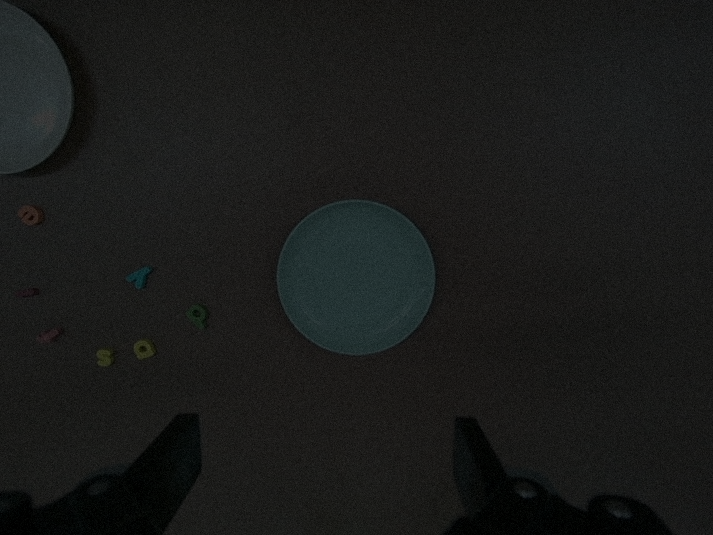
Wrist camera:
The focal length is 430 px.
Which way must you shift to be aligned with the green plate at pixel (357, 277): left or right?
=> Right
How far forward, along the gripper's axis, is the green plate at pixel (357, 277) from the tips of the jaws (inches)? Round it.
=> 16in
